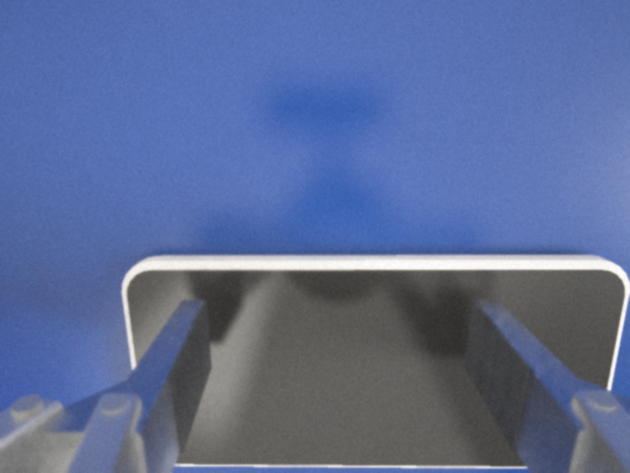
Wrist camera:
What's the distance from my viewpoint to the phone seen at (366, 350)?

The depth is 13.3 cm.

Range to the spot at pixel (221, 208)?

About 13.0 cm.

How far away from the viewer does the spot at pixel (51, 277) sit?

About 13.7 cm from the camera.

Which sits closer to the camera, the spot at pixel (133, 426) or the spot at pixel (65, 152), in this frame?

I'd say the spot at pixel (133, 426).

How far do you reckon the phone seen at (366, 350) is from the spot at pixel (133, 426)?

About 7.4 cm.

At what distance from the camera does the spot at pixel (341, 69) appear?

Around 12.0 cm.

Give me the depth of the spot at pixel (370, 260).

12.7 cm.

